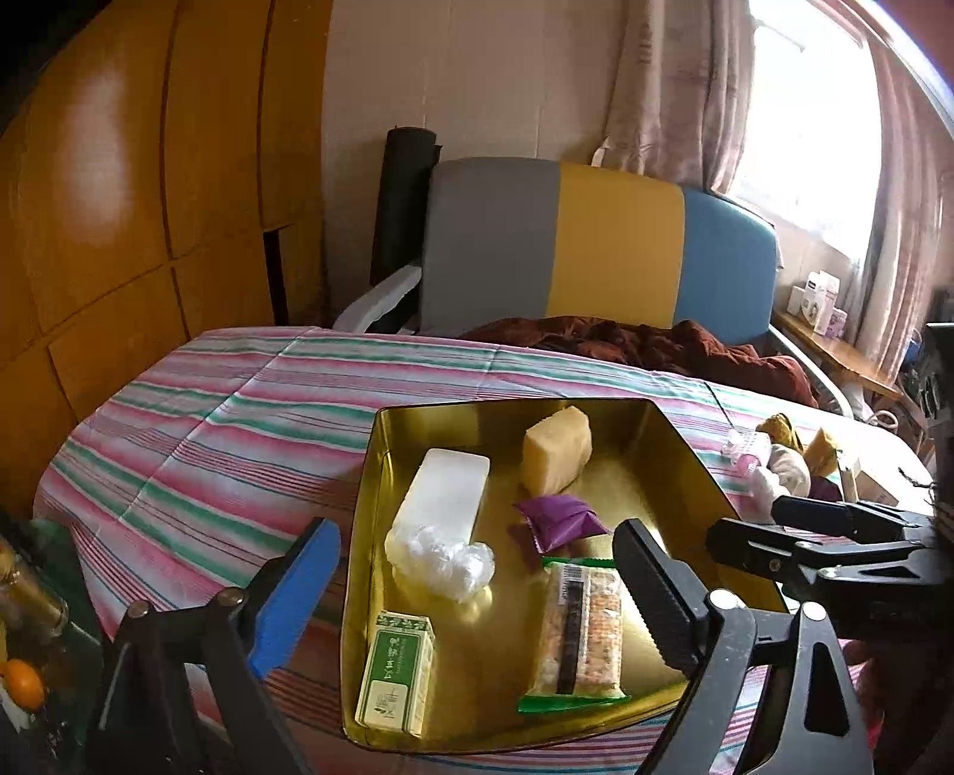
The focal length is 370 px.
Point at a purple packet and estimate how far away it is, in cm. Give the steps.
Pixel: (560, 521)
Endpoints: (529, 529), (591, 508)
Size in pixels = √((591 − 529)² + (529 − 508)²) = 65 px
Physical size ≈ 4.7 cm
Distance from the camera = focal length × physical size ÷ size in pixels = 370 × 4.7 ÷ 65 = 26.8 cm
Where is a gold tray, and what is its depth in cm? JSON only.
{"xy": [684, 458], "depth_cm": 27.7}
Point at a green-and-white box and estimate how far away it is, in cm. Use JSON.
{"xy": [396, 678], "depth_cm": 14.6}
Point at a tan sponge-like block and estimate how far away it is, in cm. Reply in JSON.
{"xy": [557, 452], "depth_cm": 27.5}
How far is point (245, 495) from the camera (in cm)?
27.7
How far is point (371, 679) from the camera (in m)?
0.144
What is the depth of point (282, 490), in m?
0.286
